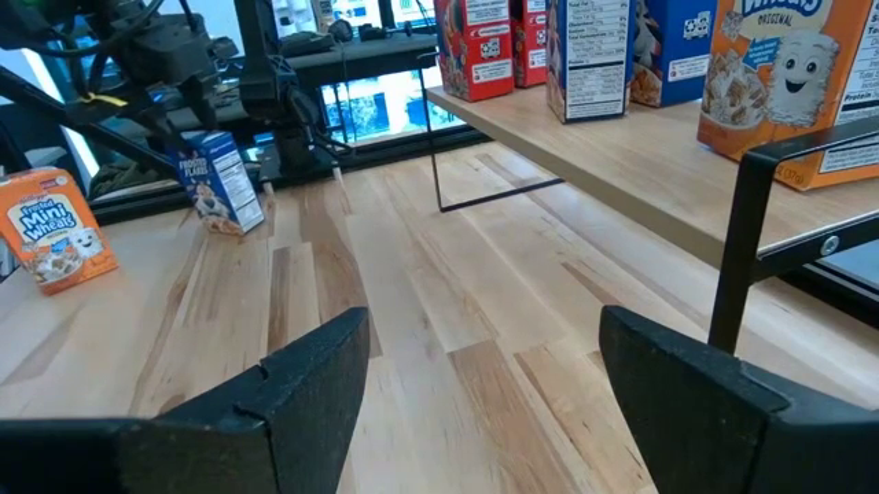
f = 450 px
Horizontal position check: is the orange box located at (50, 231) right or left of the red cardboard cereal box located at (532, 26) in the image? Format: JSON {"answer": "left"}
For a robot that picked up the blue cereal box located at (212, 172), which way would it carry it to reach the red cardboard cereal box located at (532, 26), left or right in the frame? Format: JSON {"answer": "right"}
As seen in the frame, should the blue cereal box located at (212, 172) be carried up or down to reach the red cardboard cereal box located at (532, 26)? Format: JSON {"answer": "up"}
